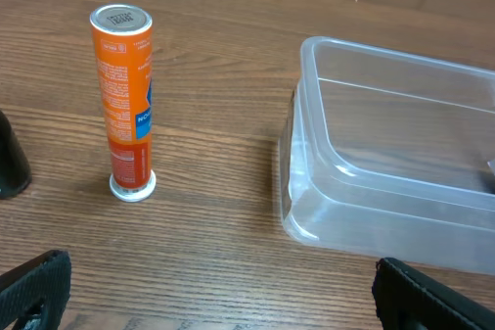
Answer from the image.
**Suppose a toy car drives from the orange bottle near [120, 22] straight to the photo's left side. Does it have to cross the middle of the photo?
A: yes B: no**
B

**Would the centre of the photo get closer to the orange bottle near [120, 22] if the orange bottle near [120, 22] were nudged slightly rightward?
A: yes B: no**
A

